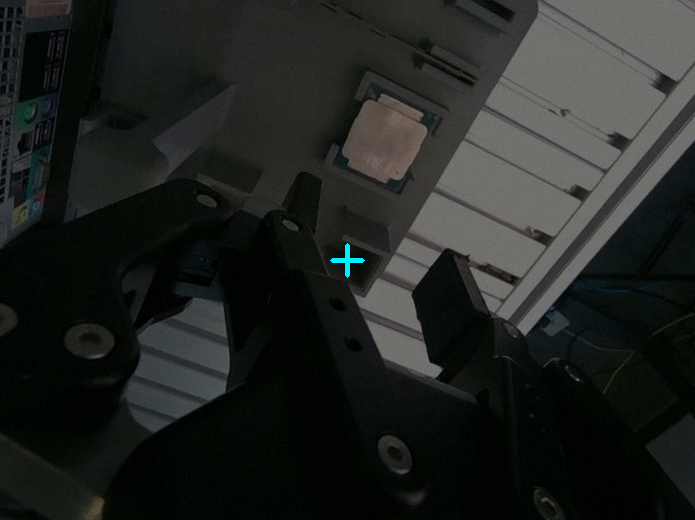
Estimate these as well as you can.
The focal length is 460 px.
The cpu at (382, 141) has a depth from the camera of 27.5 cm.
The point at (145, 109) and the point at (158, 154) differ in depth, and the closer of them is the point at (158, 154).
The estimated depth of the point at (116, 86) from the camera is 27.6 cm.
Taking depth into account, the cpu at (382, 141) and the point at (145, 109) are 15.1 cm apart.
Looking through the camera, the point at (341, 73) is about 26.9 cm away.
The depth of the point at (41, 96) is 25.1 cm.
